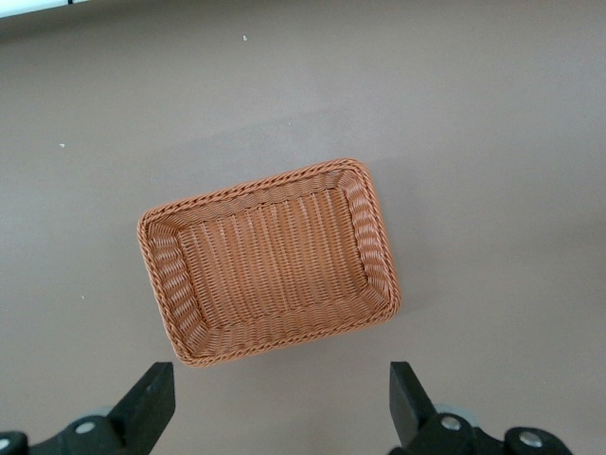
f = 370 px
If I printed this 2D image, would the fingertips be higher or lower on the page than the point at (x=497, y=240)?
lower

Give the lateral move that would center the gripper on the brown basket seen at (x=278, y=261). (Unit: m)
left by 0.033

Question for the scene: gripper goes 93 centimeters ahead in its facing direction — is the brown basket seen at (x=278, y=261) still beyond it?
nope

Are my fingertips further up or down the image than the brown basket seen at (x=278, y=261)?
down

